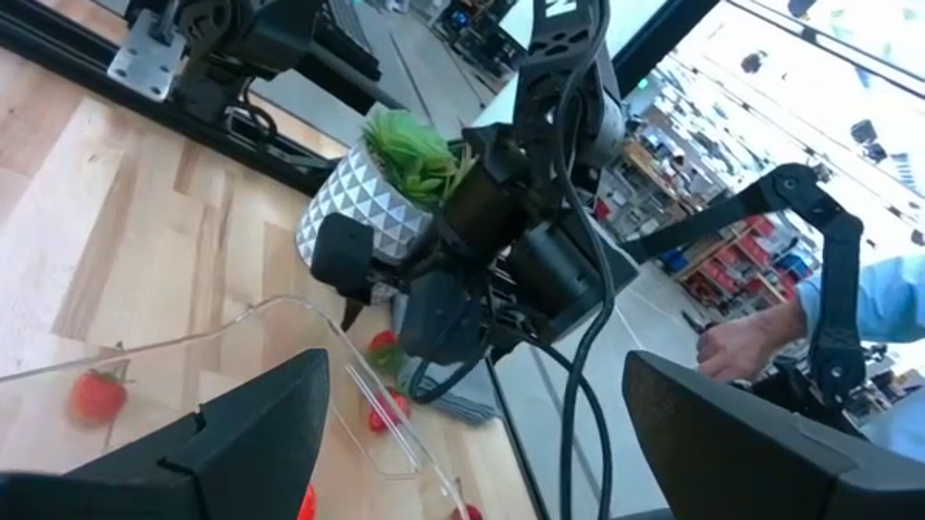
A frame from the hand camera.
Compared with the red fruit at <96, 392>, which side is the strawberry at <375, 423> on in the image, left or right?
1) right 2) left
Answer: 1
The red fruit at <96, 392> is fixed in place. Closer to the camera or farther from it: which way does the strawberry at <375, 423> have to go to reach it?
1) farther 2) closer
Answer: 2
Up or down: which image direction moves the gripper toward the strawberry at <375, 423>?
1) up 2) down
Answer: 2
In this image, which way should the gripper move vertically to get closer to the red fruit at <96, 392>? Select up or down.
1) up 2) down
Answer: 2
